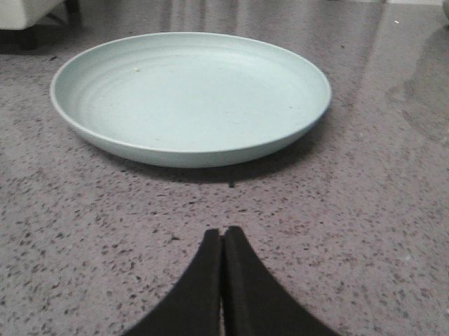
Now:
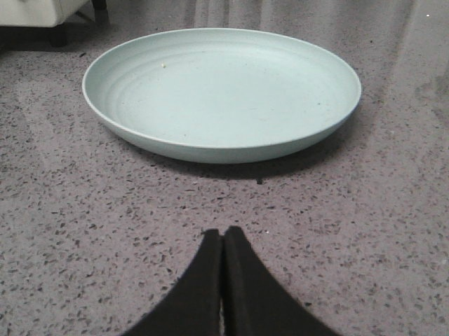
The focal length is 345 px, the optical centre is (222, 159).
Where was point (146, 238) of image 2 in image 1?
[116, 245]
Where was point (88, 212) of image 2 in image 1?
[54, 221]
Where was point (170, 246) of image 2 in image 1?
[139, 253]
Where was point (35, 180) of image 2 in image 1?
[0, 188]
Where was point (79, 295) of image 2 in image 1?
[44, 307]
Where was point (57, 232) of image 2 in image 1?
[22, 243]
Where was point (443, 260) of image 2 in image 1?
[406, 256]
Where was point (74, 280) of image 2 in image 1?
[39, 292]
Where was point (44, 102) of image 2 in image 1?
[11, 107]
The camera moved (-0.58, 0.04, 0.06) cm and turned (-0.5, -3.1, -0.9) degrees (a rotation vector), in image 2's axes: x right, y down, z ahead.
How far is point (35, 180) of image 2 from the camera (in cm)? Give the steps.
Match in image 1: (0, 188)
Lens distortion: small
Corrected for the turn = (0, 188) rotated by (0.5, 3.1, 0.9) degrees = (25, 181)
Parallax in x = 25 - 35 = -10 px
Pixels from centre = 25 - 222 = -197 px
Depth = (focal length * move right - pixels from centre * move ahead) / parallax = (345 * (-0.58) - (-197) * 0.06) / (-10) = (-200.1 - (-11.82)) / (-10) = -188.28 / (-10) = 18.8 cm
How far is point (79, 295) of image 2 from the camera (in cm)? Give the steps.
Match in image 1: (44, 307)
Lens distortion: small
Corrected for the turn = (44, 307) rotated by (0.5, 3.1, 0.9) degrees = (65, 297)
Parallax in x = 65 - 79 = -14 px
Pixels from centre = 65 - 222 = -157 px
Depth = (focal length * move right - pixels from centre * move ahead) / parallax = (345 * (-0.58) - (-157) * 0.06) / (-14) = (-200.1 - (-9.42)) / (-14) = -190.68 / (-14) = 13.6 cm
